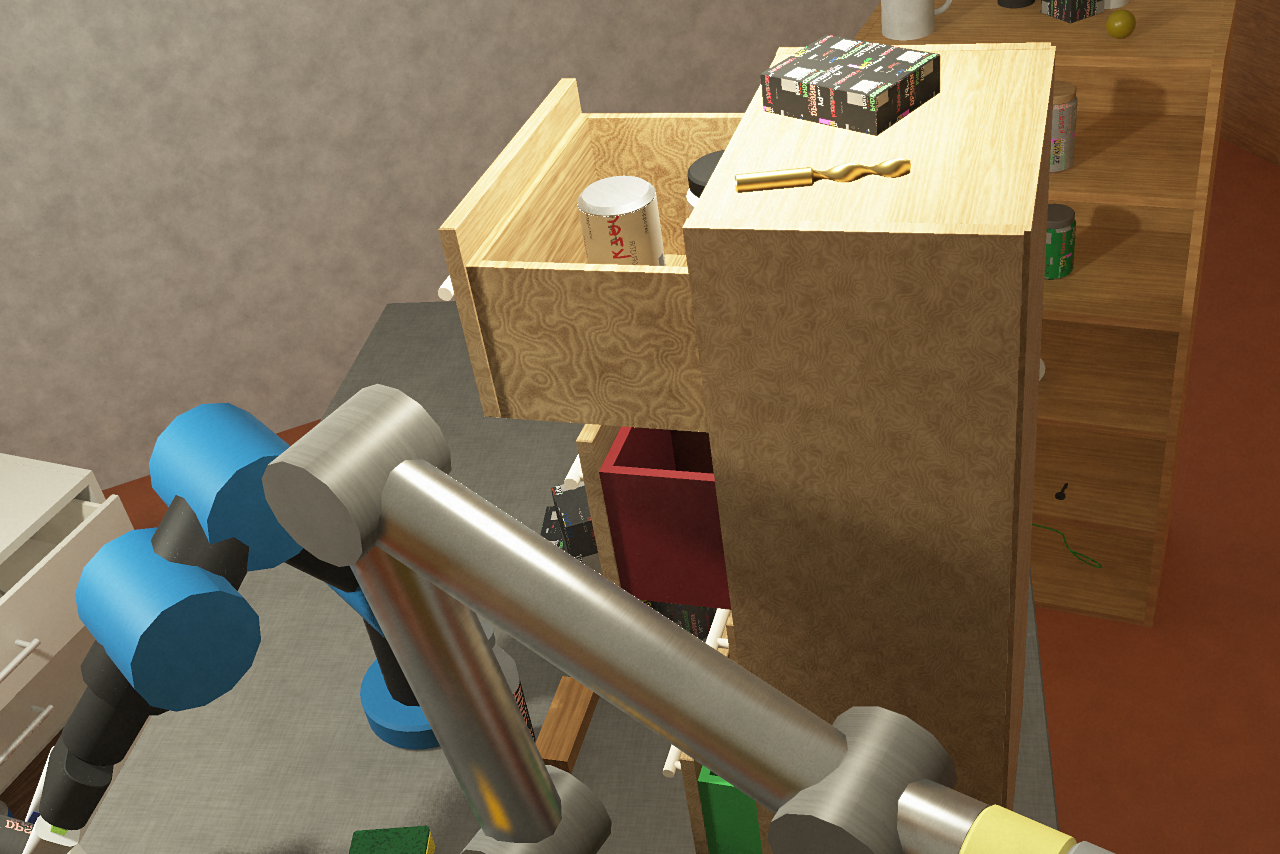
Ranking the box at (851, 84) and the block at (566, 724) by depth, the farther comes out as the block.
Measured from the camera, the spot at pixel (656, 687) is 3 feet away.
From the viewpoint of this photo, the spot at pixel (353, 704) is 5 feet away.
For the spot at pixel (565, 488) versus the spot at pixel (438, 596), closer to the camera is the spot at pixel (438, 596).
The camera's distance to the spot at pixel (1214, 316) is greater than its distance to the spot at pixel (715, 422) by 8 feet.
The segment joining the box at (851, 84) and the spot at pixel (1214, 316) has a length of 9 feet.
